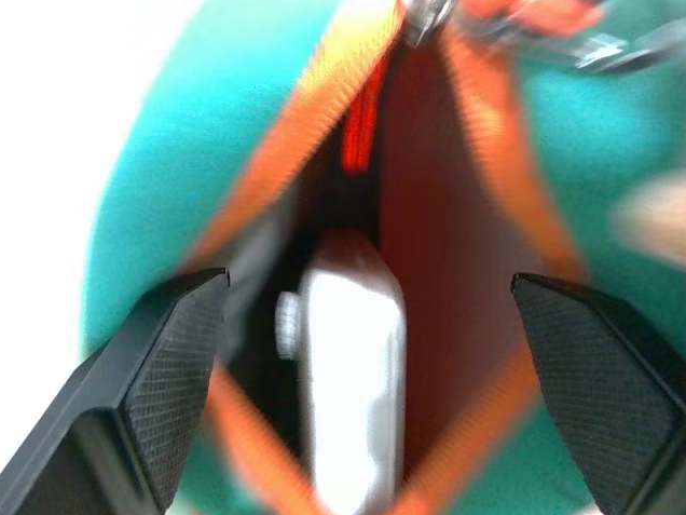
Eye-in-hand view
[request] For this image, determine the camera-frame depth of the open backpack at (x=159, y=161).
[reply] 7.7 centimetres
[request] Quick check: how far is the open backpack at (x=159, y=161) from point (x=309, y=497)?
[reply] 7.7 centimetres
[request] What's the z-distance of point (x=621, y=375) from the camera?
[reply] 6.4 centimetres
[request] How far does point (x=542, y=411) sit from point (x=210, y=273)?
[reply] 7.4 centimetres
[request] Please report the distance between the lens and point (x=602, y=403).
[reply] 6.9 centimetres
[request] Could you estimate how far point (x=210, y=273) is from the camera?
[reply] 8.8 centimetres
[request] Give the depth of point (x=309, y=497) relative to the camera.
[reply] 9.3 centimetres
